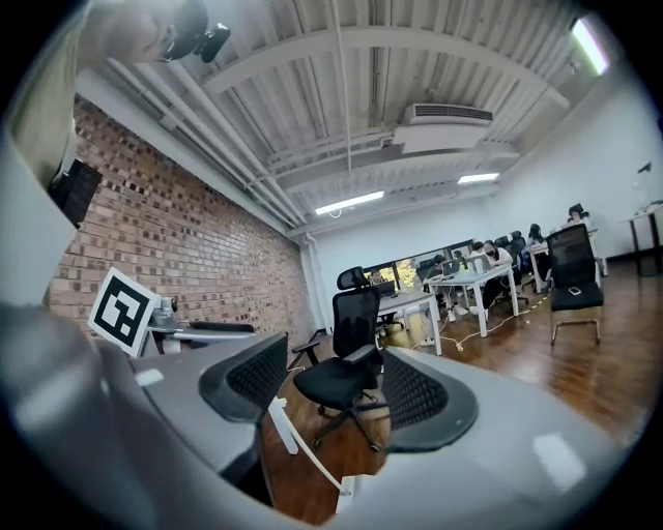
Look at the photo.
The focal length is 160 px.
[request] Which one's further back, pixel 320,346 or pixel 466,336?
[reply] Pixel 320,346 is farther.
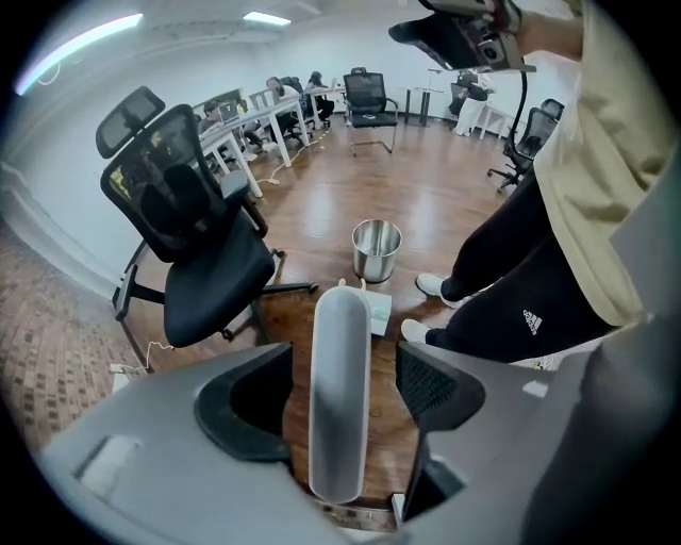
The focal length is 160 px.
[request] Which one's further back, pixel 246,259 or pixel 273,329?
[reply] Pixel 273,329 is farther.
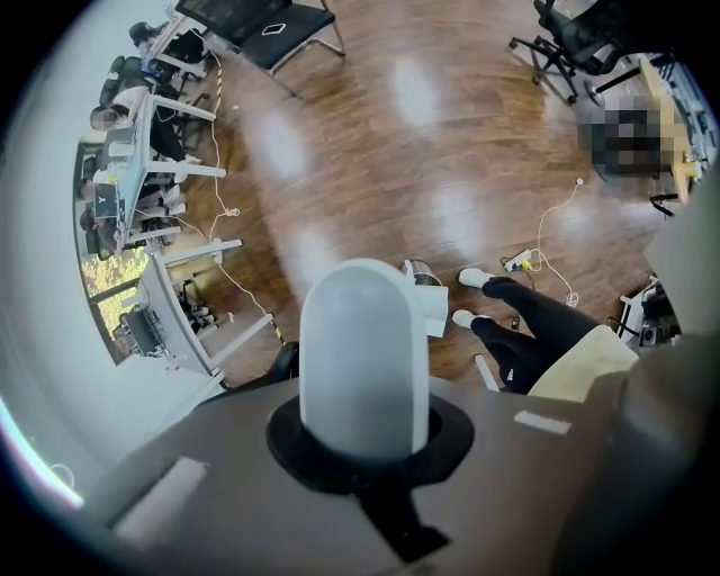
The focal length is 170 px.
[request] Which one's further back, the can @ 422,271 or pixel 248,315?
[reply] Pixel 248,315 is farther.
